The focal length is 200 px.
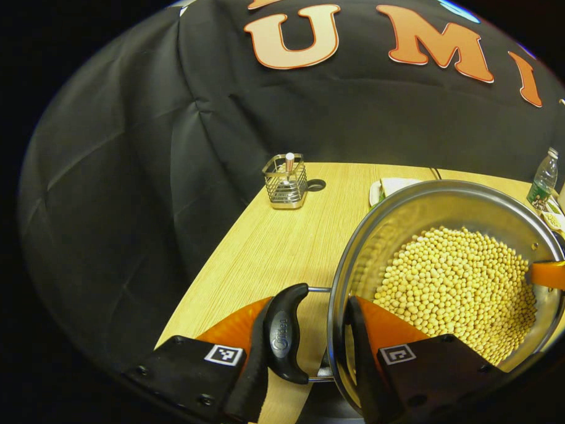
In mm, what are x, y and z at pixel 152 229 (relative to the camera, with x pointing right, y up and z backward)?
(-486, -72, -604)

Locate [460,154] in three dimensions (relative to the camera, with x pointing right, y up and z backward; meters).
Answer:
(0.491, 0.188, -0.351)

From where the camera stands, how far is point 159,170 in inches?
23.86

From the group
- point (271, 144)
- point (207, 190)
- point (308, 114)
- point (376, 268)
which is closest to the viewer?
point (376, 268)

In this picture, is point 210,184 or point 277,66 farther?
point 210,184

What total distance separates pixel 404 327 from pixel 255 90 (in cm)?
62.4

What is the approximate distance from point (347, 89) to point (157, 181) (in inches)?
27.27

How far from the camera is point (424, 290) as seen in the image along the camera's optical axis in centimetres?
13.3

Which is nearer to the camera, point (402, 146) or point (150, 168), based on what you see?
point (402, 146)

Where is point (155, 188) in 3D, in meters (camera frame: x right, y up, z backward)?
(-0.473, 0.096, -0.605)

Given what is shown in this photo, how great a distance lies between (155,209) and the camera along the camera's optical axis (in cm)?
61.2

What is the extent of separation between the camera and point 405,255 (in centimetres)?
16.4

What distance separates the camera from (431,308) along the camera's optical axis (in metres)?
0.119

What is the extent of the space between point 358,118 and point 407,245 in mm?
409

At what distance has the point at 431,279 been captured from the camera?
13.6 centimetres

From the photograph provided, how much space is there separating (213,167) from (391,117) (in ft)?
2.251

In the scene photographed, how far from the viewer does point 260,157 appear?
662 mm

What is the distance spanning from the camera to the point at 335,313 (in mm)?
106

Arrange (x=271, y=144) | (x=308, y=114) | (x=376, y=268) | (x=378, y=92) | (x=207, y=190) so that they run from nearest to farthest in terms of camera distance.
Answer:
(x=376, y=268)
(x=378, y=92)
(x=308, y=114)
(x=271, y=144)
(x=207, y=190)

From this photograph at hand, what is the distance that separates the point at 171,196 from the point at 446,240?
0.800 m

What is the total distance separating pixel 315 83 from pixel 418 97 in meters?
0.260

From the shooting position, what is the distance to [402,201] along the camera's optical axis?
0.497 ft

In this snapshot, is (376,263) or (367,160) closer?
(376,263)
